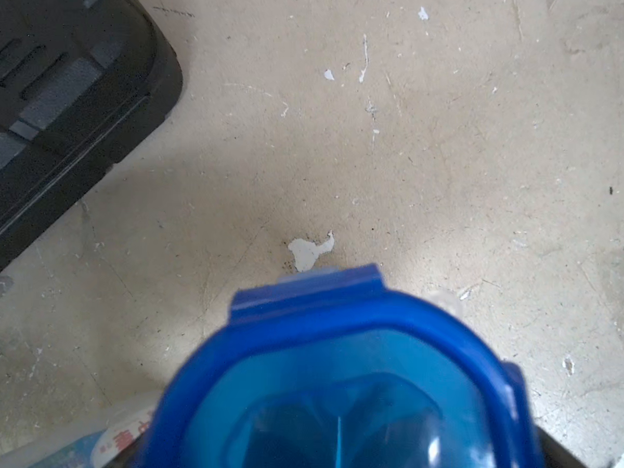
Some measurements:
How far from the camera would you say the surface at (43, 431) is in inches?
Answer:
9.6
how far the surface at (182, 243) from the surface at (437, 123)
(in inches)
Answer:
7.1
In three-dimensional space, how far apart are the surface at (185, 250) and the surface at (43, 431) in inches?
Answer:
5.7
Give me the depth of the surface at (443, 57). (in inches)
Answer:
8.8
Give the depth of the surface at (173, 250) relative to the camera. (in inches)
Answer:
9.5
